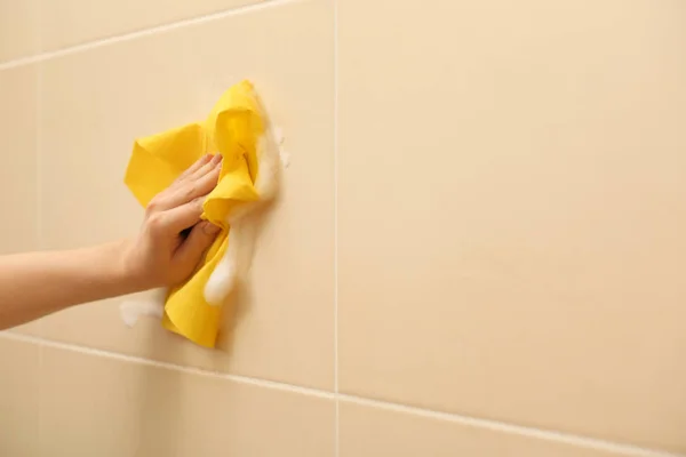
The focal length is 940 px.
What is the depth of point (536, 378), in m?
0.813
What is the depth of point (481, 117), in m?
0.839
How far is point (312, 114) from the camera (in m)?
0.936
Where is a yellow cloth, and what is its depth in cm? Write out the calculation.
Position in the image: (218, 205)
Edges: (184, 335), (230, 88)
Size in the image = √((230 − 184)² + (335 − 88)²) = 251 px
Real size ≈ 26.0 cm
Distance = focal length × real size / size in the image = 940 × 26.0 / 251 = 97.4 cm
